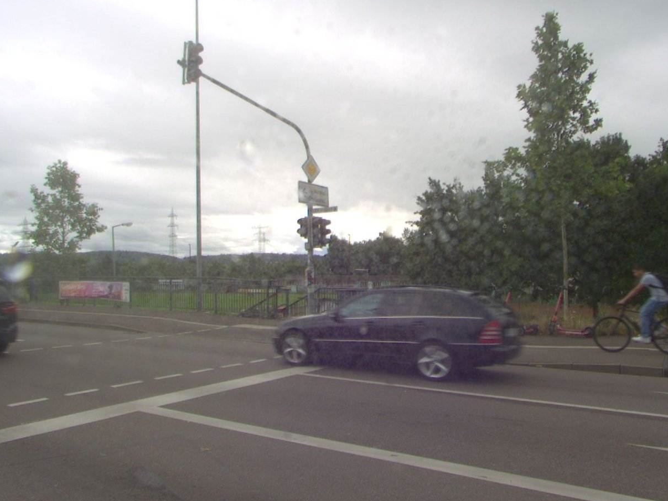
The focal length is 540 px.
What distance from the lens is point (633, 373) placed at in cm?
887

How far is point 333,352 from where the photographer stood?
934 cm

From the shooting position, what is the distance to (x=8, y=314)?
1040 centimetres

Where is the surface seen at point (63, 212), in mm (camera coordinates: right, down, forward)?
(-13772, -1820, 28094)

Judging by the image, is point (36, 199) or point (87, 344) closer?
point (87, 344)

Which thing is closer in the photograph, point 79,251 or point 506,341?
point 506,341

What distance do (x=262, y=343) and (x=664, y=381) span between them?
334 inches

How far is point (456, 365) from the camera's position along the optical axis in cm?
812

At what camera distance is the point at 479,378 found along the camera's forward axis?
862cm

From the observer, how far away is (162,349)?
39.7 ft

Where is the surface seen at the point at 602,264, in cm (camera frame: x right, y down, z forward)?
(1784, 91, 3562)

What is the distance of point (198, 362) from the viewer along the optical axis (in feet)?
32.8

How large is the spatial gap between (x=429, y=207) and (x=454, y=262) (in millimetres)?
4933

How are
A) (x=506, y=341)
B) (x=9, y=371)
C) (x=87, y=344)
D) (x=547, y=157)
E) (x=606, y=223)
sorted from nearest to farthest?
(x=506, y=341), (x=9, y=371), (x=87, y=344), (x=547, y=157), (x=606, y=223)

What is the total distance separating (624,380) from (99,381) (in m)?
8.19

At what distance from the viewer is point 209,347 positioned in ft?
40.6

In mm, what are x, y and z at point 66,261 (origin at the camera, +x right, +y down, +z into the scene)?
(-13008, 506, 26754)

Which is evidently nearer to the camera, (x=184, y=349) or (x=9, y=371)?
(x=9, y=371)

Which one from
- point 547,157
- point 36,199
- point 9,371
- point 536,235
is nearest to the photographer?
point 9,371

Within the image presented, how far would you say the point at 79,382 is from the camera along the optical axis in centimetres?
809

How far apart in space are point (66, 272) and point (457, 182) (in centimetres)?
3004

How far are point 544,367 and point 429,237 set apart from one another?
1344 inches

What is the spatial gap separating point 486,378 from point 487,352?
0.92m
